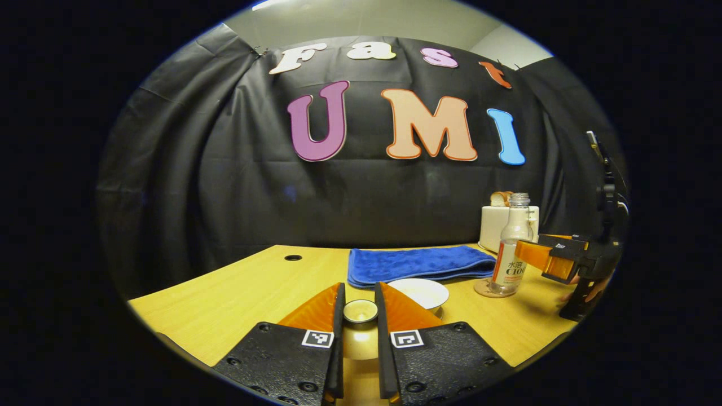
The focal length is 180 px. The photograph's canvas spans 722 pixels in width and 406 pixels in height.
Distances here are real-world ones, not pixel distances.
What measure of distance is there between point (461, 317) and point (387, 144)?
0.569m

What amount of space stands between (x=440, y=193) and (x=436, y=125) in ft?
0.896

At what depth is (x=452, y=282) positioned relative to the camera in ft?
0.958

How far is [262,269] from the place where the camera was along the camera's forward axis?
0.364 metres

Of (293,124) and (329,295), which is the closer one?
(329,295)

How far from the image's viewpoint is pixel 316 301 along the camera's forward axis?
0.111 m

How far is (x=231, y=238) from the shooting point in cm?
52.5

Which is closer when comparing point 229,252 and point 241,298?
point 241,298

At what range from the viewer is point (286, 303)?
0.752 ft

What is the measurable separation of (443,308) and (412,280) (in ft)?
0.251

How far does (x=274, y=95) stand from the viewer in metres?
0.599

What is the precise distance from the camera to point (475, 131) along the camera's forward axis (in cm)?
52.5

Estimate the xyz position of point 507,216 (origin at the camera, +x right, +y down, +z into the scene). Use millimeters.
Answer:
(386, 31, 363)

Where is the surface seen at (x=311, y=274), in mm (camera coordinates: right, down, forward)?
(-112, 174, 368)

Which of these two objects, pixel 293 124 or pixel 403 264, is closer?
pixel 403 264

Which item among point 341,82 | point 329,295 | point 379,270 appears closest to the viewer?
point 329,295

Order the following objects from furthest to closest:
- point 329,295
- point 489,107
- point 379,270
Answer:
point 489,107 > point 379,270 > point 329,295

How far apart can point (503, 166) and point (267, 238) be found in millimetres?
956

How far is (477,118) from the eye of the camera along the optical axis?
1.714 ft

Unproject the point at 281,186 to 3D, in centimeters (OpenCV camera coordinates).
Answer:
(-29.6, -8.4, 61.4)

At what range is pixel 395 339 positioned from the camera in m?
0.060

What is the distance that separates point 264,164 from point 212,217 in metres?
0.304

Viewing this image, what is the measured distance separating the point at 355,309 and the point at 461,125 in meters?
0.702
